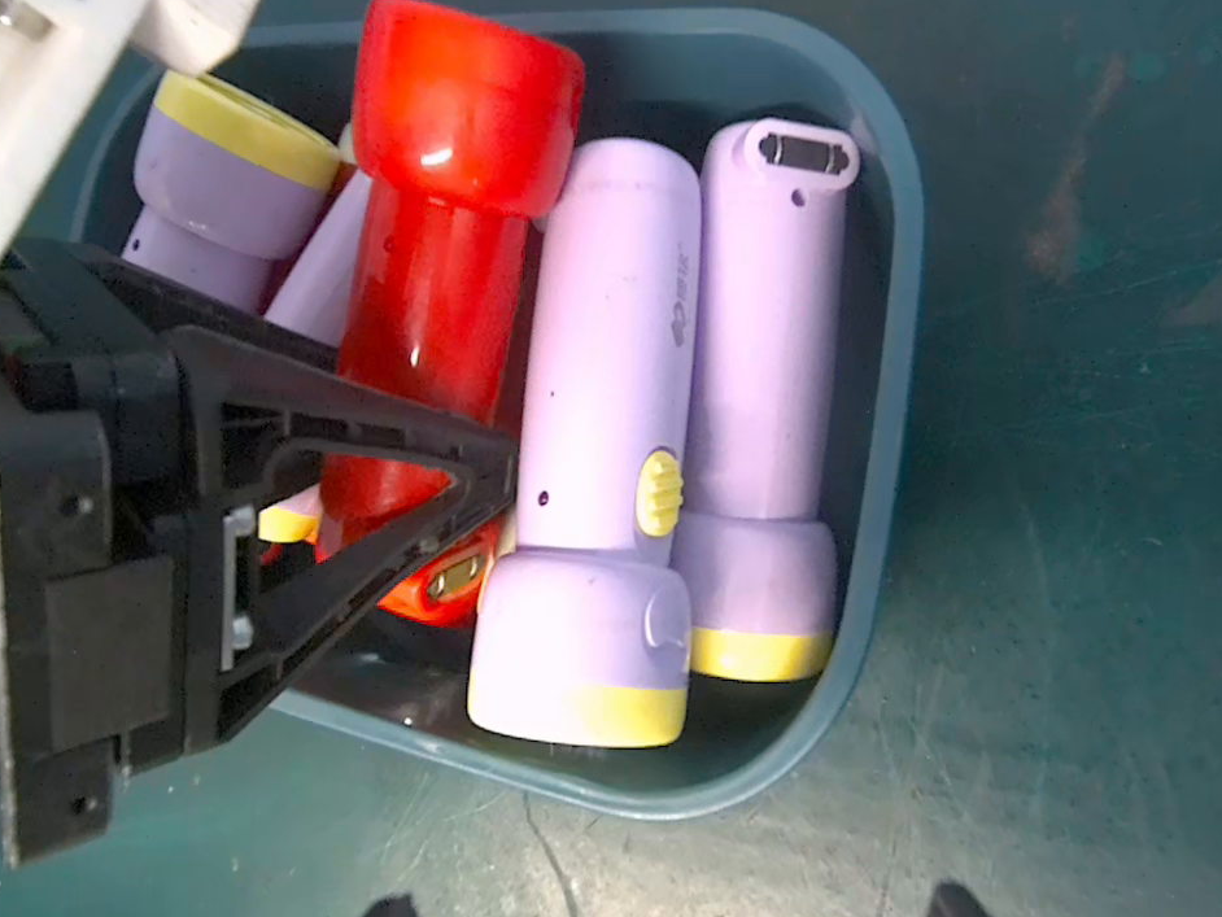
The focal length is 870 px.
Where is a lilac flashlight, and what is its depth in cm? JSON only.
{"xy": [580, 641], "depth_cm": 17.1}
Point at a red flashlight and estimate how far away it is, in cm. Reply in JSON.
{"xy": [467, 95], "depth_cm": 17.5}
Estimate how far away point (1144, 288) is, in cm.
21.8
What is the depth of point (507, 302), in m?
0.195
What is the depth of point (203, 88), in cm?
22.0
